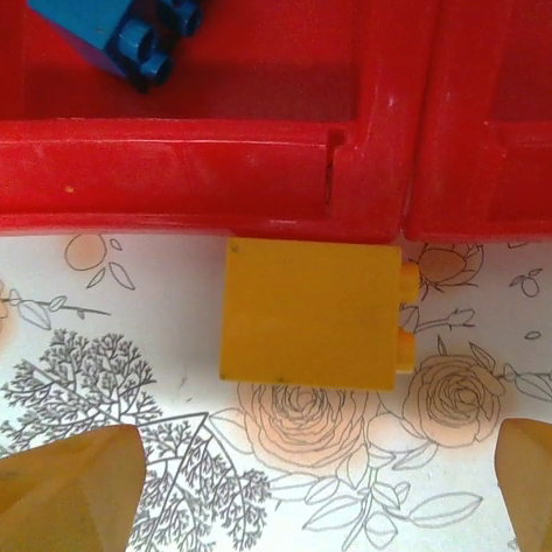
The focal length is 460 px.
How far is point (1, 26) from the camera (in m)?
0.125
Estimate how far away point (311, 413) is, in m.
0.130
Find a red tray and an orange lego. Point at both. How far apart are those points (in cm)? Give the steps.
Red tray: at (173, 180), depth ≈ 9.5 cm
Orange lego: at (312, 315), depth ≈ 9.8 cm
Difference in the image plane ≈ 4.1 cm
Depth difference = 9.8 - 9.5 = 0.3 cm
Total distance = sqrt(difference in the image plane^2 + depth difference^2) = sqrt(4.1^2 + 0.3^2) = 4.1 cm
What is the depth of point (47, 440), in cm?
13.3
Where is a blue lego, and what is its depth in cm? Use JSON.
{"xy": [113, 27], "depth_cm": 10.1}
